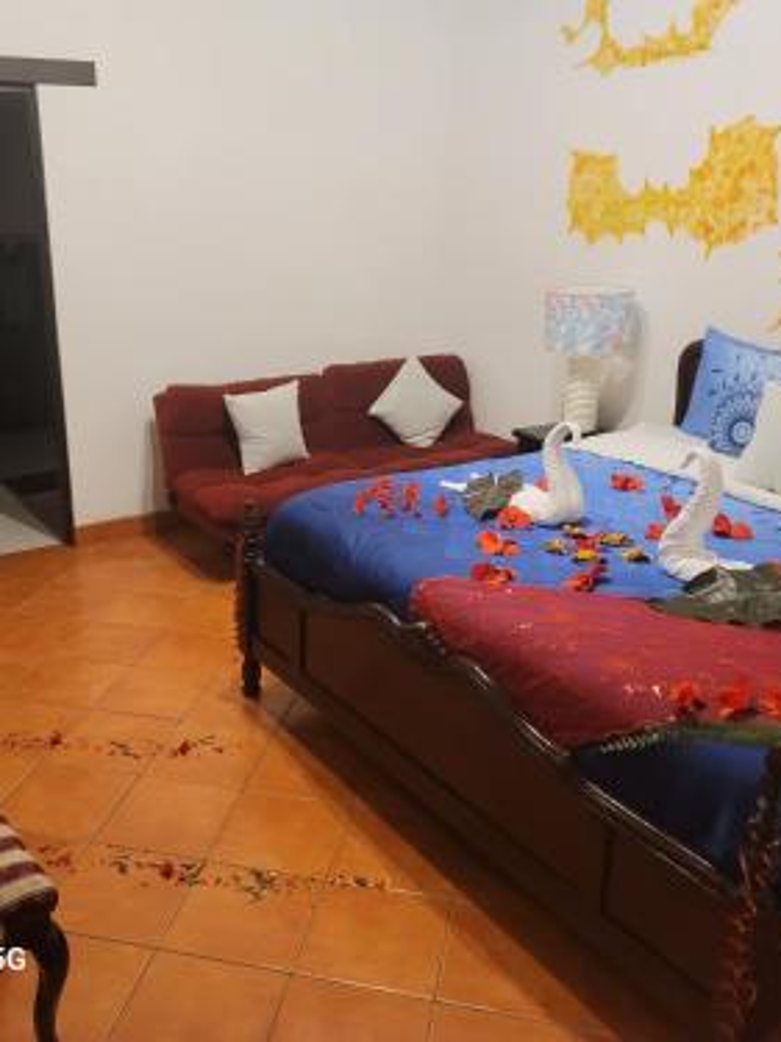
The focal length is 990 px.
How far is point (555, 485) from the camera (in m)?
2.781
